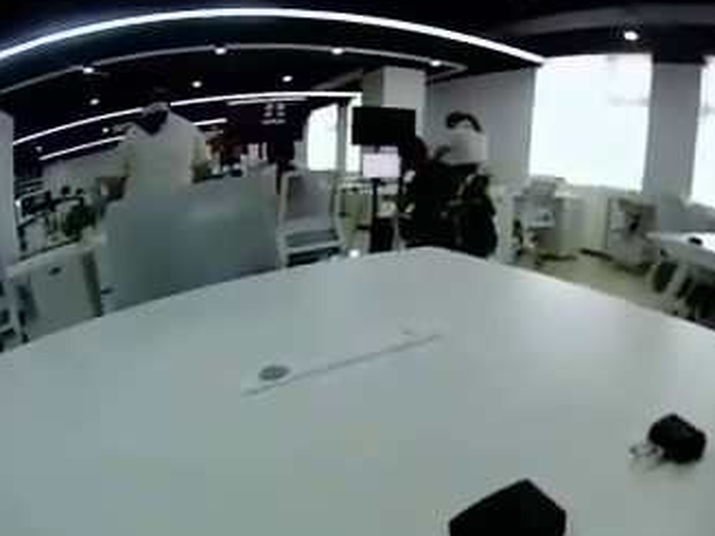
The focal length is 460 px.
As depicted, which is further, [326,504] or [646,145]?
[646,145]

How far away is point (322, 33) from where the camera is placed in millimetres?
5490

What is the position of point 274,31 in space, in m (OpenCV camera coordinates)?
(-1.203, -3.034, 5.333)

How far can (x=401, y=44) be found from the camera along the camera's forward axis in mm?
5850

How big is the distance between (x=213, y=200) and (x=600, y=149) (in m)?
4.828

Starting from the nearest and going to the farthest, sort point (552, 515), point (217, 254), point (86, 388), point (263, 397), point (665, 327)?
point (552, 515), point (263, 397), point (86, 388), point (665, 327), point (217, 254)

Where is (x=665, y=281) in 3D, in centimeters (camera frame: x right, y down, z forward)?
(170.1, -0.5, 219.1)

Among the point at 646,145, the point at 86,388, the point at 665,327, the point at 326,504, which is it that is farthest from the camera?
the point at 646,145

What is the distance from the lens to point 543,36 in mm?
5188

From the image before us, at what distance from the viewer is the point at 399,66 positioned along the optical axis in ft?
21.705

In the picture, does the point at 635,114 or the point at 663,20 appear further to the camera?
the point at 635,114

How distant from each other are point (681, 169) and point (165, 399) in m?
4.922

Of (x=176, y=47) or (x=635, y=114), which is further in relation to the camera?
(x=176, y=47)

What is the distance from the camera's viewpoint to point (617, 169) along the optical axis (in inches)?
177.43

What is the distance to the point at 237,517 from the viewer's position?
1.079 ft

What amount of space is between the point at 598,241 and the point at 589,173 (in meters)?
0.886

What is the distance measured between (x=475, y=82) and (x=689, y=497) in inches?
272.89

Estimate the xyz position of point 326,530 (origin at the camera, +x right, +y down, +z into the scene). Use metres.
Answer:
(-0.031, 0.192, 0.308)

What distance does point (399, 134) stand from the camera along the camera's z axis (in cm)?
401.5

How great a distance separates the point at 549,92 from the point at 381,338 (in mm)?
5702

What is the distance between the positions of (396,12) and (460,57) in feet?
4.695

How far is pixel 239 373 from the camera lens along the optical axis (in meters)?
0.593

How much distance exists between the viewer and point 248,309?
85.5cm
